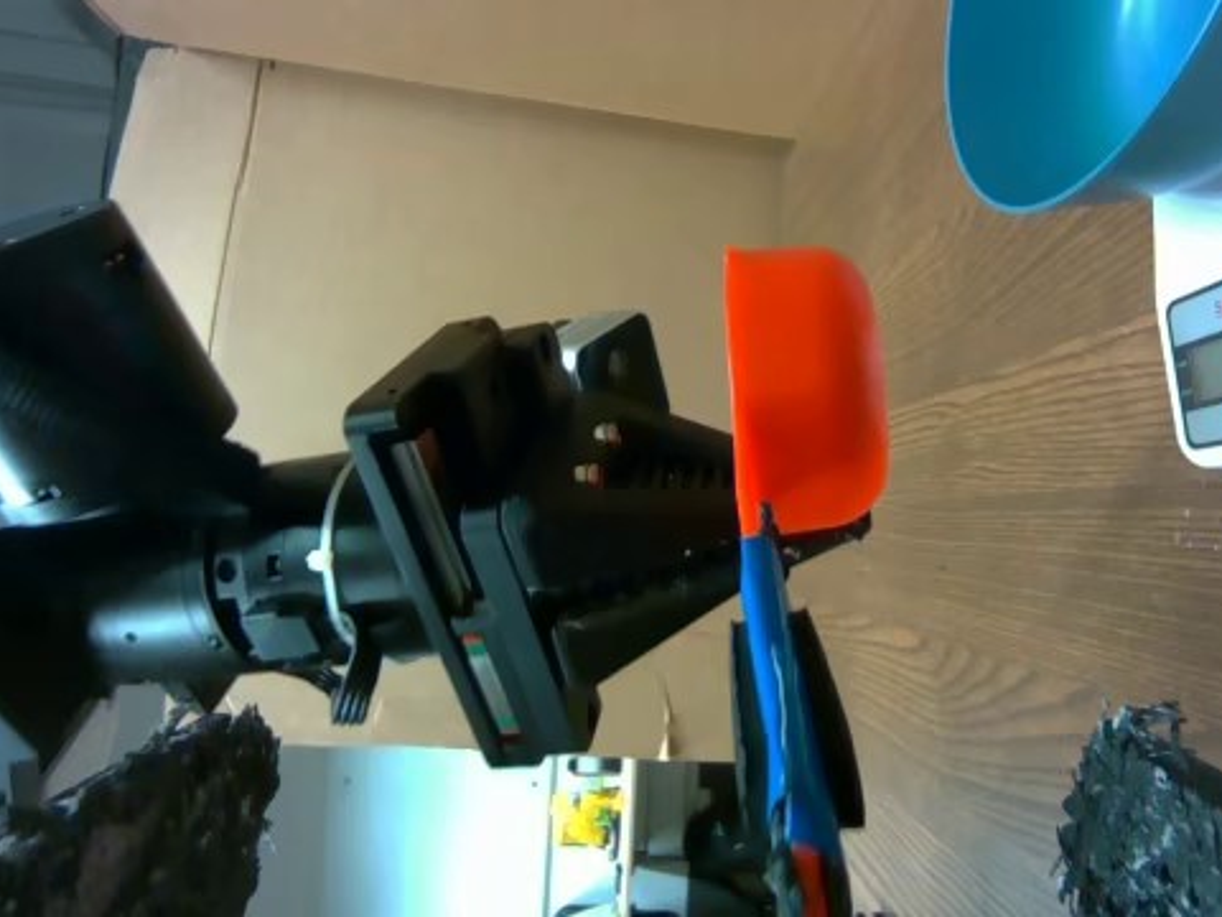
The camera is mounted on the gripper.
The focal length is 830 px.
Q1. need distance the blue bowl at x=1116, y=98 to the smooth orange-red plastic scoop at x=800, y=317
A1. around 22.9 cm

Q2. Tell me the actual length of the smooth orange-red plastic scoop.
A2. around 5.5 cm

Q3. Estimate how far from the lens the smooth orange-red plastic scoop is.
A3. around 15.8 cm

Q4. What distance is the blue bowl from the camera at?
A4. around 30.5 cm

